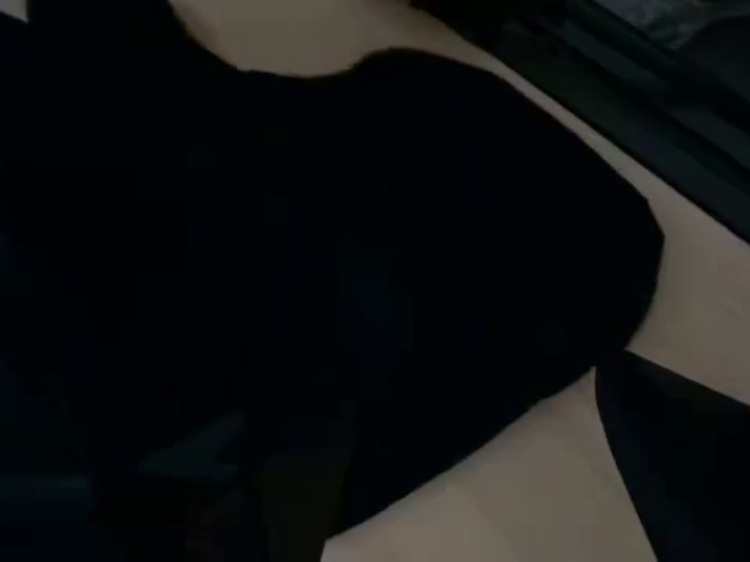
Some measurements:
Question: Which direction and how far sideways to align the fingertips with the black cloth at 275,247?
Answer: left by 7.0 cm

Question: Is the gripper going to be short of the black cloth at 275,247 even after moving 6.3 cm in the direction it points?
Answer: yes

